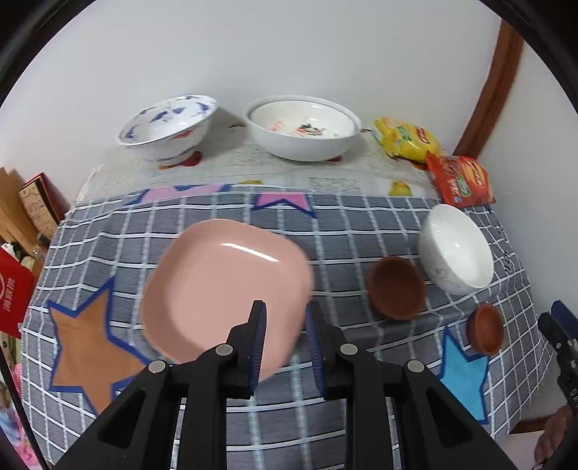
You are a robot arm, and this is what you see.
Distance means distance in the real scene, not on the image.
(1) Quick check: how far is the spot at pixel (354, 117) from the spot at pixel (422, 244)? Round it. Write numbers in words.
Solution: twenty-six centimetres
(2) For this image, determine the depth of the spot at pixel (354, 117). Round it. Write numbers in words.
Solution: thirty-three centimetres
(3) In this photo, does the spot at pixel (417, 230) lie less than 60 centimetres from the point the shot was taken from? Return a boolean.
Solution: true
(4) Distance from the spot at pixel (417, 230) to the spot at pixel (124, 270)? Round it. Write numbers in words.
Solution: forty centimetres
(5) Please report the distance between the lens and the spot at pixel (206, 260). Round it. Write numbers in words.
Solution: twenty-two centimetres
